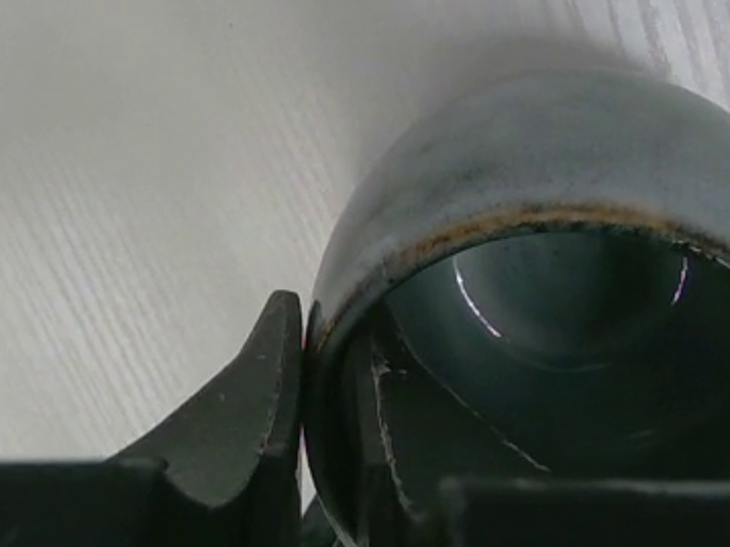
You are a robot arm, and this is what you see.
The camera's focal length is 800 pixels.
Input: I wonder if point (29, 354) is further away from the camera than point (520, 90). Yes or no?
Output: yes
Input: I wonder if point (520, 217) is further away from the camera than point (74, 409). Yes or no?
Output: no
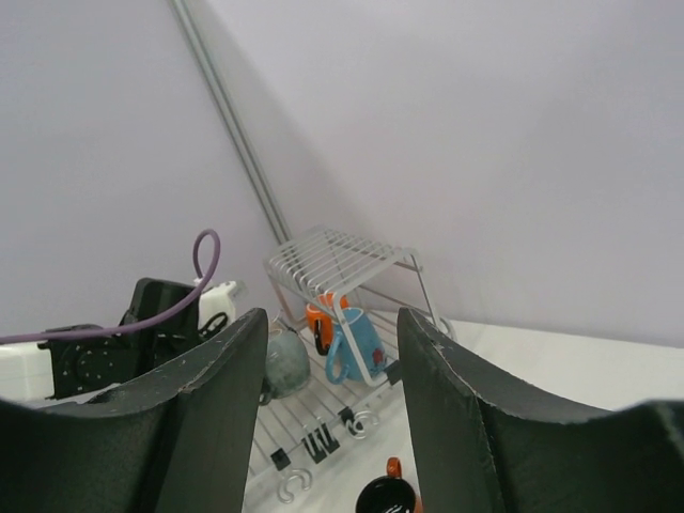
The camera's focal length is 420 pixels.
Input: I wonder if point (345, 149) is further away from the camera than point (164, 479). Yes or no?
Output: yes
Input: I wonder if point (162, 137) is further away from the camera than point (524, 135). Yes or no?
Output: yes
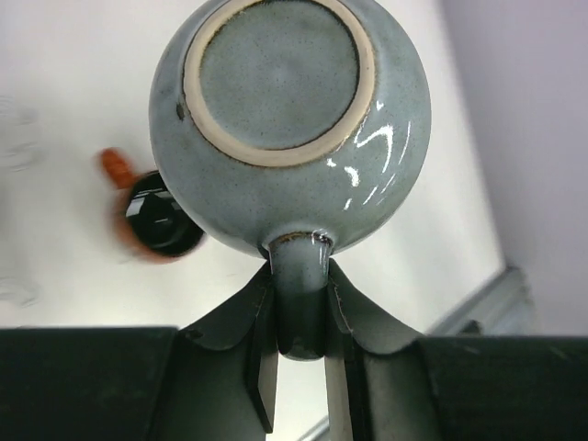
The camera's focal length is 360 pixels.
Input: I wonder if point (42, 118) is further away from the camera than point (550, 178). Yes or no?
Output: no
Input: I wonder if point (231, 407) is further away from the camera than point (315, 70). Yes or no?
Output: no
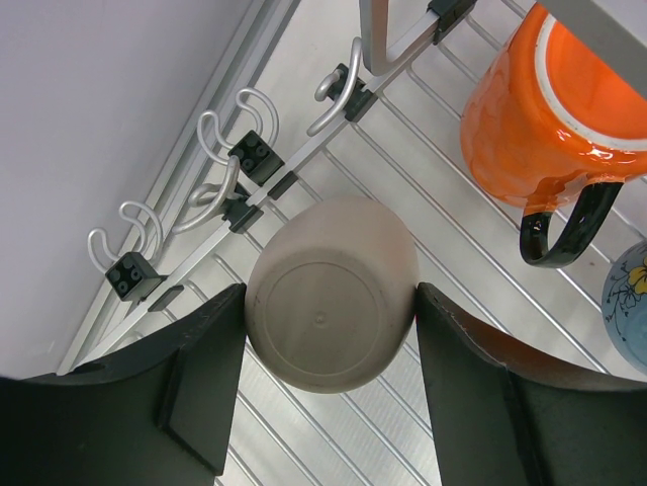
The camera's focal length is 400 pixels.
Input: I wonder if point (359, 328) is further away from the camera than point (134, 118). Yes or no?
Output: no
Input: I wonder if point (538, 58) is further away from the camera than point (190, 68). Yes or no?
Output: no
